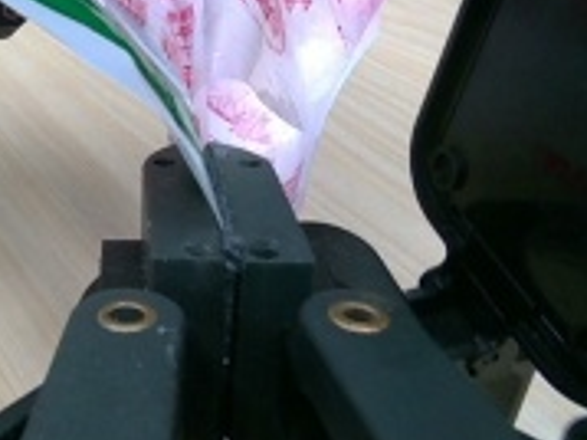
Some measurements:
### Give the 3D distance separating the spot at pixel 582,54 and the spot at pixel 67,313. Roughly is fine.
193 mm

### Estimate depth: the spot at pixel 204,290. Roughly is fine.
83 mm

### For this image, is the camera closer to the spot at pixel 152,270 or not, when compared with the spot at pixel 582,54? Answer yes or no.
yes

